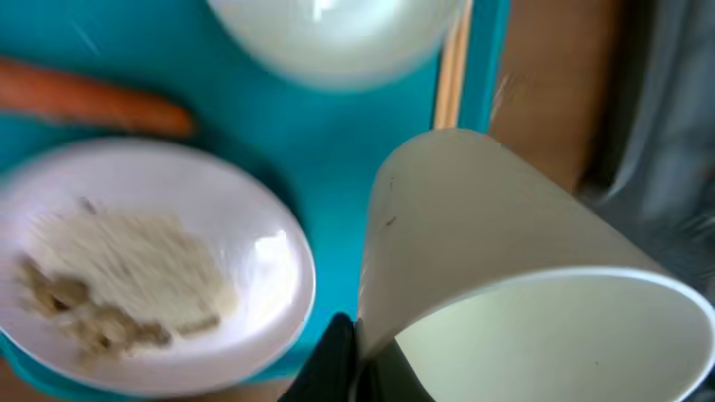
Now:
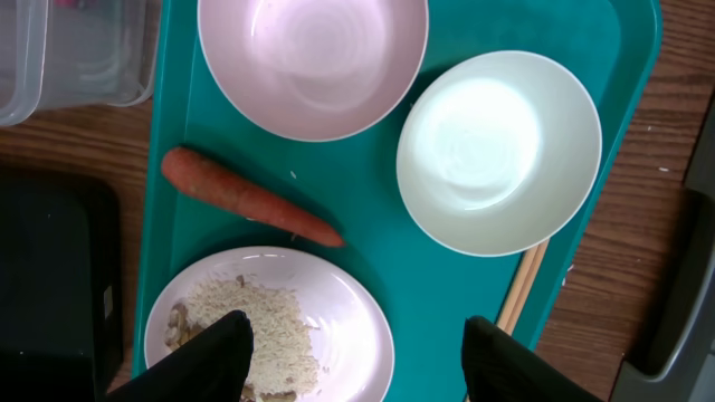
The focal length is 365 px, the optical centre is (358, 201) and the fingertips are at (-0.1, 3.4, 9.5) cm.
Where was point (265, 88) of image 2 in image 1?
out of view
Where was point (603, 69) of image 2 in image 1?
out of view
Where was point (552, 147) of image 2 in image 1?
out of view
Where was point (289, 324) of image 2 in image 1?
[170, 240]
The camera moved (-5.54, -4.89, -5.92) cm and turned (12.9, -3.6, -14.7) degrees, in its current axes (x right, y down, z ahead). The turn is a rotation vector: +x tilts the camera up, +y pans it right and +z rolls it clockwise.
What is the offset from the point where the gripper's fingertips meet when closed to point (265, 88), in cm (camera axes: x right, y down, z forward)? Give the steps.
Same point in image 1: out of view, so can't triangulate
Estimated depth: about 22.5 cm
Right of the camera = (x - centre x) * depth / focal length = (265 - 358) * 22.5 / 365 = -5.7 cm
Down from the camera = (y - centre y) * depth / focal length = (88 - 201) * 22.5 / 365 = -7.0 cm
From the fingertips = (right, down, depth) - fingertips = (-5.7, -7.0, 22.5) - (-0.1, 3.4, 9.5) = (-5.6, -10.4, 13.0) cm
Is that point where the fingertips would close? no
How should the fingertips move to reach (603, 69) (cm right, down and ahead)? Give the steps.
Same point in image 1: out of view, so can't triangulate
Estimated depth: about 24.2 cm
Right of the camera: about 16.5 cm
Down from the camera: about -8.9 cm
From the fingertips = (right, down, depth) - fingertips = (16.5, -8.9, 24.2) - (-0.1, 3.4, 9.5) = (16.6, -12.3, 14.7) cm
Is that point where the fingertips would close? no
